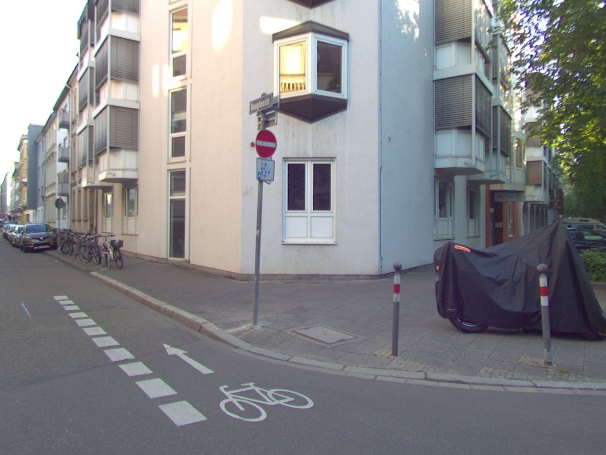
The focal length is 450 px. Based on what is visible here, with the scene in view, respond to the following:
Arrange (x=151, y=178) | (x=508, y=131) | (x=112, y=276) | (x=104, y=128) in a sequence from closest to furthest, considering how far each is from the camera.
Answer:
(x=112, y=276), (x=151, y=178), (x=104, y=128), (x=508, y=131)

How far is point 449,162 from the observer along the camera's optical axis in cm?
1529

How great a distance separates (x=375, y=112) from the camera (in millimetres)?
11359

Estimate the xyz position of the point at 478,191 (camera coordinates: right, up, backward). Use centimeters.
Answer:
(806, 162, -2156)

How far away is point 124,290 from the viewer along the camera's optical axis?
10.5 m

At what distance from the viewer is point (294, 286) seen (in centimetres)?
1053

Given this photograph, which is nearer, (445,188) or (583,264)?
(583,264)

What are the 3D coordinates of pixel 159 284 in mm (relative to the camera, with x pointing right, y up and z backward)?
(-3577, -1381, -11102)

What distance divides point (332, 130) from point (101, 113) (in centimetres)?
1259

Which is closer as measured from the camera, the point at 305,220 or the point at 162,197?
the point at 305,220

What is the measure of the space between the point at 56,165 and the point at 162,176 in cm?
3086

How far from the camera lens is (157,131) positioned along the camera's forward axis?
16.6 meters

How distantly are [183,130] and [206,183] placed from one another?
17.2ft

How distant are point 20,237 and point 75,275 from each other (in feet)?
48.8

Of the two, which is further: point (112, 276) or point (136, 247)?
point (136, 247)

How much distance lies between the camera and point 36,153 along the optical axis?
183ft

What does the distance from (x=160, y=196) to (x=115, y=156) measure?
3.79 m

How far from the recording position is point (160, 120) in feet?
53.7

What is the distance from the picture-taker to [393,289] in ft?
32.1

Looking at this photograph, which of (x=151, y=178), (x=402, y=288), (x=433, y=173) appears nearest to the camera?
(x=402, y=288)

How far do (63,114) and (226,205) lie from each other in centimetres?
2842

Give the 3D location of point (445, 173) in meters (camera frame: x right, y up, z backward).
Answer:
(5.08, 1.89, -16.61)

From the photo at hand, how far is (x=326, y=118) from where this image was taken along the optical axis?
11349 mm
